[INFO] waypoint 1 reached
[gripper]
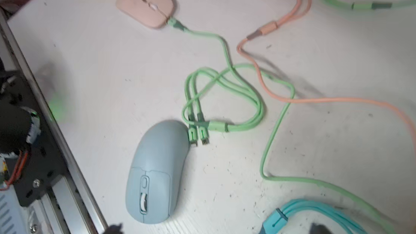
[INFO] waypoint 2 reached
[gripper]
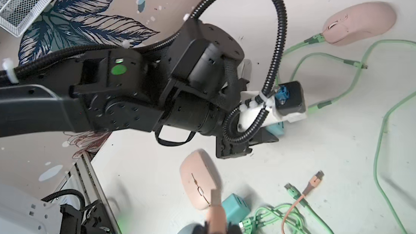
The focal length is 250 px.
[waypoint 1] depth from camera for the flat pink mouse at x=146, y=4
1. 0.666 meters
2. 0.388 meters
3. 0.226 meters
2.

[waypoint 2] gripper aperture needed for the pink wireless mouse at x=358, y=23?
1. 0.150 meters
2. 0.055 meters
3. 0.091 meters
2.

